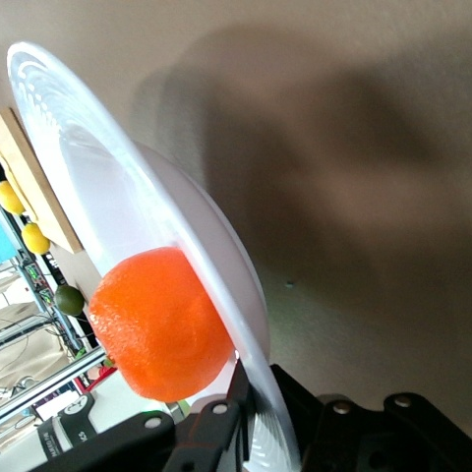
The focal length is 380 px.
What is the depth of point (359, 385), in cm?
18.8
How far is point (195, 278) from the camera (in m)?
0.165
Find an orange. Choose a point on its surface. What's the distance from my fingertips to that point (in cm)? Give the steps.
Where the fingertips would meet: at (264, 376), depth: about 16.4 cm
Orange: at (160, 324), depth: about 15.2 cm
Ahead = object depth - fingertip depth = 15.2 - 16.4 = -1.2 cm
Right of the fingertips: about -4.1 cm
Down from the fingertips: about -2.5 cm
Distance = sqrt(ahead^2 + right^2 + down^2) = sqrt((-1.2)^2 + (-4.1)^2 + (-2.5)^2) = 4.9 cm
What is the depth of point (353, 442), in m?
0.100
